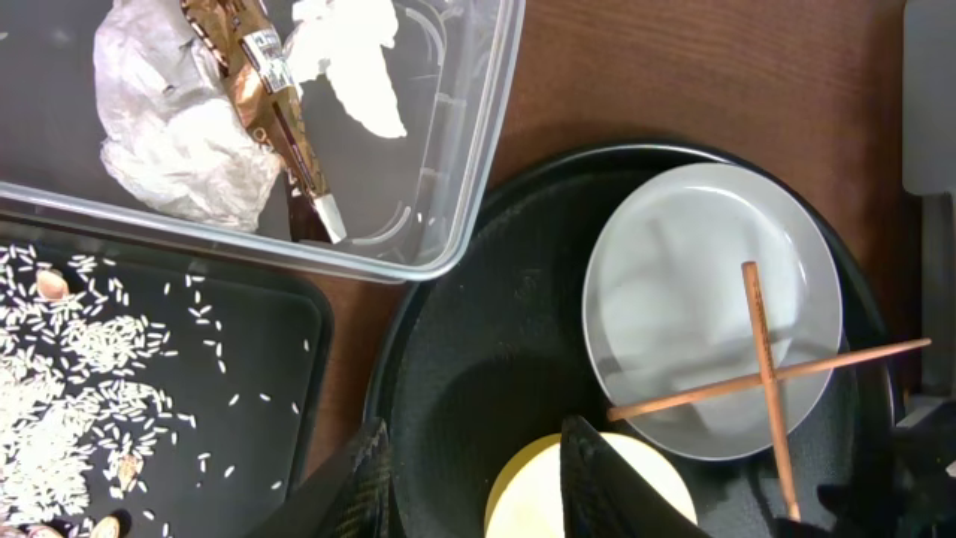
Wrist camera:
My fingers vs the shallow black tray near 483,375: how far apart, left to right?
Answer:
Right 0.003 meters.
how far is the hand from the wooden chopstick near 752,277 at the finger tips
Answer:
About 0.245 meters.
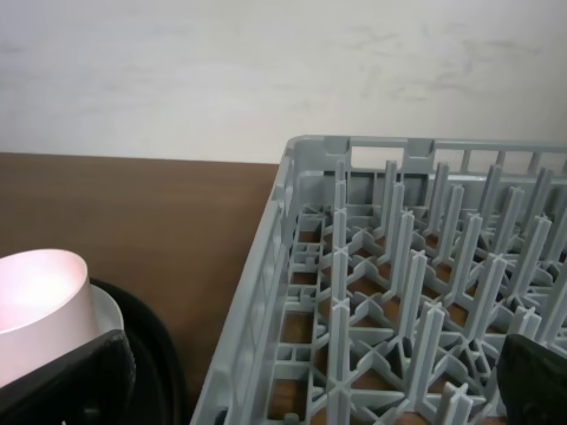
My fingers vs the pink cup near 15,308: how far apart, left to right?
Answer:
Left 0.203 meters.
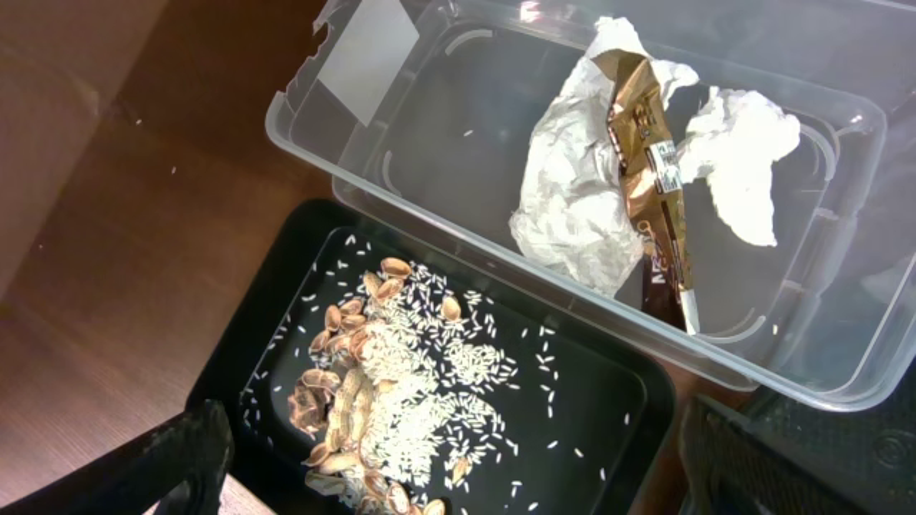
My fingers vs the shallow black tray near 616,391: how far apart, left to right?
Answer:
Right 0.096 meters.
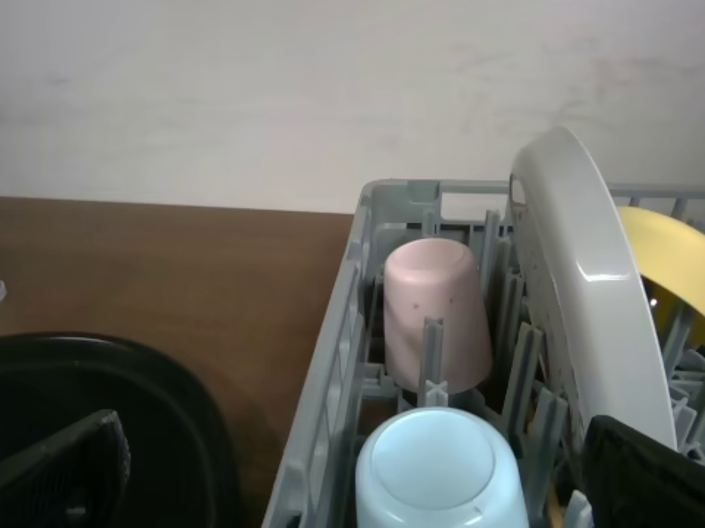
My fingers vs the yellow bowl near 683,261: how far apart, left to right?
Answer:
Right 0.200 meters.
